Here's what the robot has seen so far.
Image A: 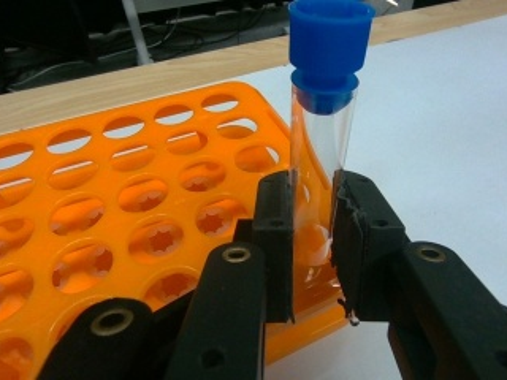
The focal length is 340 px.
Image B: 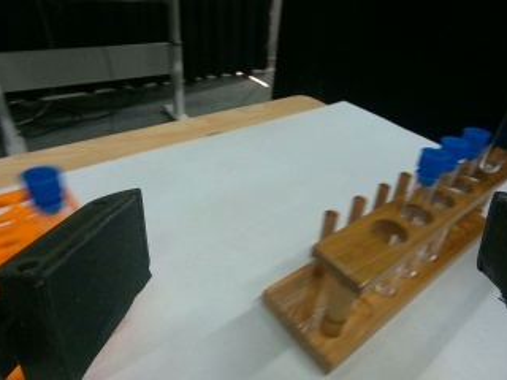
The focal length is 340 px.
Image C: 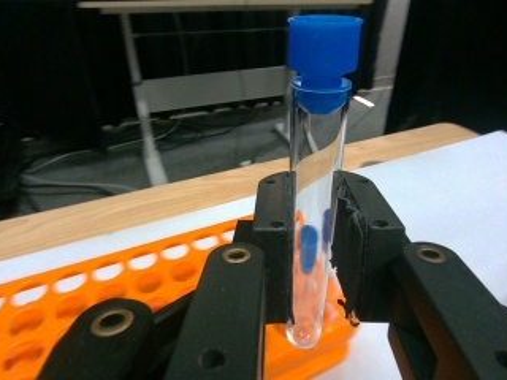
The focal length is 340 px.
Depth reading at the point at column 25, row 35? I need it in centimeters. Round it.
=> 141 centimeters from the camera.
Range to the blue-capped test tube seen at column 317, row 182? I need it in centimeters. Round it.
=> It's roughly 8 centimeters from the lens.
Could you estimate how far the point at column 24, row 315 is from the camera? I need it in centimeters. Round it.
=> Looks like 21 centimeters.
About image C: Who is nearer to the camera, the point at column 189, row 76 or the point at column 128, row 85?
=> The point at column 189, row 76 is nearer.
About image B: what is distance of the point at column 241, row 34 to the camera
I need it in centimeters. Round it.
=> About 234 centimeters from the camera.
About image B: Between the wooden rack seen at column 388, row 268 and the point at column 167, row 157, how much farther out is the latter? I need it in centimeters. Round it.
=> By about 23 centimeters.
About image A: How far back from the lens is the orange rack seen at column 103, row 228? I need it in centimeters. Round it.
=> Around 12 centimeters.
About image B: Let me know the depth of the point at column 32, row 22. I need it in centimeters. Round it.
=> About 157 centimeters.
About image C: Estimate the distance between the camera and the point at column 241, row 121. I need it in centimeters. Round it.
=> That's 212 centimeters.
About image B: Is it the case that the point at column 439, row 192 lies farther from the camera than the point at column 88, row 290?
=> Yes.
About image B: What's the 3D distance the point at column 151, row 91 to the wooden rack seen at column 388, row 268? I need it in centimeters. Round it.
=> Roughly 222 centimeters.
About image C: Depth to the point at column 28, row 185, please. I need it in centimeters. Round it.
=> 156 centimeters or so.
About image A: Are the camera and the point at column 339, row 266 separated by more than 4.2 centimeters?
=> Yes.
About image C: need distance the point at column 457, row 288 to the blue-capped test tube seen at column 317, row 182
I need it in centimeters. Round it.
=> The distance is about 3 centimeters.
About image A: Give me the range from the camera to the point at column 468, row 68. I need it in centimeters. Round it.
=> The point at column 468, row 68 sits about 28 centimeters away.
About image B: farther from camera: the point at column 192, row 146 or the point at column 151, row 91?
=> Probably the point at column 151, row 91.
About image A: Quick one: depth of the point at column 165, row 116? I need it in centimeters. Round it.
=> 17 centimeters from the camera.
